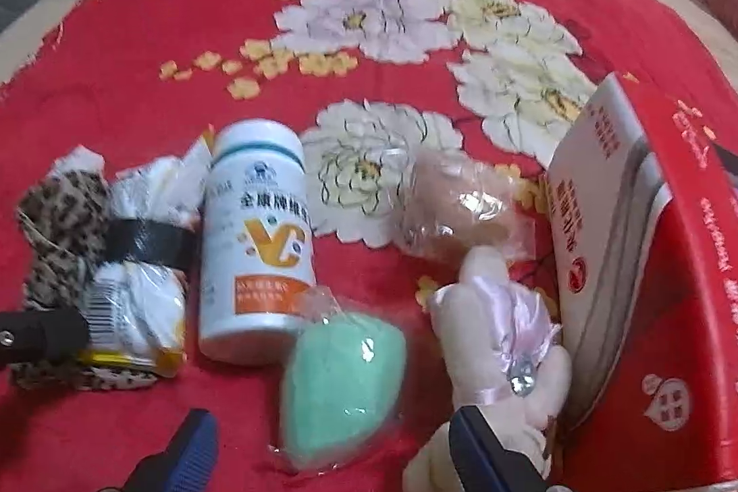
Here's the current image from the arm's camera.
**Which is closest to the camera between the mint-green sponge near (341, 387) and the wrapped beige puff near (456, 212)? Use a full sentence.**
In the comparison between the mint-green sponge near (341, 387) and the wrapped beige puff near (456, 212), the closer to the camera is the mint-green sponge.

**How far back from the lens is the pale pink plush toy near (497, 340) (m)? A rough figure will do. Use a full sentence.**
The pale pink plush toy near (497, 340) appears at a camera distance of 0.14 m.

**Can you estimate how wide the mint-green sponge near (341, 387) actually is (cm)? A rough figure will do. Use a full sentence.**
The mint-green sponge near (341, 387) is roughly 4 cm across.

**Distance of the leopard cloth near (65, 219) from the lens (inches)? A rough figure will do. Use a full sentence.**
The camera sees the leopard cloth near (65, 219) at a depth of 6 in.

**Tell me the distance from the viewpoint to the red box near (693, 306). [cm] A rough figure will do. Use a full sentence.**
The camera is separated from the red box near (693, 306) by 9 cm.

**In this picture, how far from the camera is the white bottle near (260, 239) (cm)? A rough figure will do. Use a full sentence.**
The white bottle near (260, 239) has a depth from the camera of 16 cm.

